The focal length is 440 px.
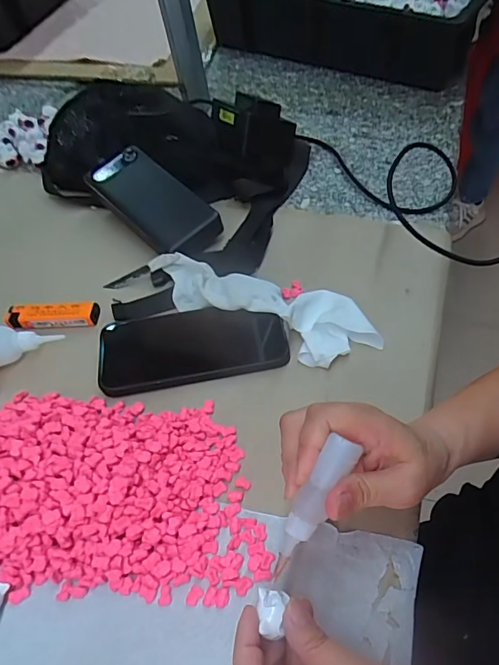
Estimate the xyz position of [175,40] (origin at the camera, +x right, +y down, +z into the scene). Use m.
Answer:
(-0.081, -0.365, 0.684)

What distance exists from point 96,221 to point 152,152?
0.10 metres

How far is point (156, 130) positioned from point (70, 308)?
0.800 feet

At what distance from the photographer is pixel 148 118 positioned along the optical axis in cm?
59.4

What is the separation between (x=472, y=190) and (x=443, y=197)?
114.3cm

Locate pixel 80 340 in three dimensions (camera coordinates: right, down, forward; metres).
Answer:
(-0.152, 0.015, 0.463)

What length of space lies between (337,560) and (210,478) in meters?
0.11

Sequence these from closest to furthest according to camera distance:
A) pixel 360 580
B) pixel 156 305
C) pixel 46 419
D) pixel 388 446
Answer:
pixel 388 446, pixel 360 580, pixel 46 419, pixel 156 305

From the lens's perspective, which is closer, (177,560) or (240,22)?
(177,560)

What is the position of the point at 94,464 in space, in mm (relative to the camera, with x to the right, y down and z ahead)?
(-104, 96, 322)

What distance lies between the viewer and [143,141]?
584 mm

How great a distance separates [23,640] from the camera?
282 mm

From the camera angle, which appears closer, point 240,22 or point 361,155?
point 361,155

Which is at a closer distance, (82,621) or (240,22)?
(82,621)

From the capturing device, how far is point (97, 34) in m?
1.13

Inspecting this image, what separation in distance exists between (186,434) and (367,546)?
0.17m

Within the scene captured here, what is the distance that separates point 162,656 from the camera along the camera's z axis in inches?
10.16

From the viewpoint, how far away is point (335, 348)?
0.39 m

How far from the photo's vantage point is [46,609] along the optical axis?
0.960 feet

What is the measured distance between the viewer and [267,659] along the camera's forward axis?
0.738ft

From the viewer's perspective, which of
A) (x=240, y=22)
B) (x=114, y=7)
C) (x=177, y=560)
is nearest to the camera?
(x=177, y=560)

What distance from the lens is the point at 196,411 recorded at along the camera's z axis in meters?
0.37

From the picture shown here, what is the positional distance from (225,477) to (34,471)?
12.8 centimetres
